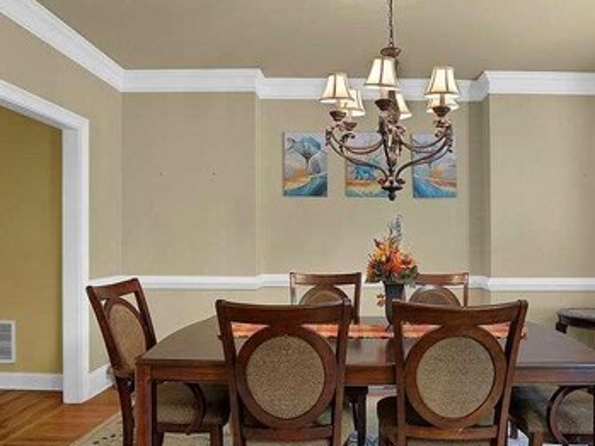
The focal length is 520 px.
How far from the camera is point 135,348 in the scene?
2618mm

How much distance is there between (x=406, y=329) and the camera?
99.1 inches

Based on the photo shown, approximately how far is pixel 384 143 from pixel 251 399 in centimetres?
136

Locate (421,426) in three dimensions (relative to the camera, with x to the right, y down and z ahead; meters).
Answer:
(0.48, 0.79, 1.98)

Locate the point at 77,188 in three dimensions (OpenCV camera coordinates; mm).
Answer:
(-1607, -256, 4015)

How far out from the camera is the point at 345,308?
1825mm

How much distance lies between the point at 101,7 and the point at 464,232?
10.8 feet

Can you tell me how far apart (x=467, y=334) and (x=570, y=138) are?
328 cm

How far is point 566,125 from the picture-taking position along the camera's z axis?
4378 mm

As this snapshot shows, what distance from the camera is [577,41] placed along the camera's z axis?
365cm

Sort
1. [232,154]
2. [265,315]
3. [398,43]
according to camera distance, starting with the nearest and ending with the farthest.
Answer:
[265,315], [398,43], [232,154]

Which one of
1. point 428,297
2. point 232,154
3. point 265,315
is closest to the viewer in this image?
point 265,315

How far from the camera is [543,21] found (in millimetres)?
3318

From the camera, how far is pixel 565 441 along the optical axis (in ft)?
6.82

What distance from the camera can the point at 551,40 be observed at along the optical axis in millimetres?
3626

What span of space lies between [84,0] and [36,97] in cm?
67

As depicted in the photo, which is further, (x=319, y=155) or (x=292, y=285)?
(x=319, y=155)

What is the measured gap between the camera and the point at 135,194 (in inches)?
183

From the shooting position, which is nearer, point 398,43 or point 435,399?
point 435,399

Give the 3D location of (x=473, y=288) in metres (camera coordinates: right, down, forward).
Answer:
(1.61, 0.60, 4.65)

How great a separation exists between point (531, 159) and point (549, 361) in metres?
2.83

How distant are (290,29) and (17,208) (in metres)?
2.62
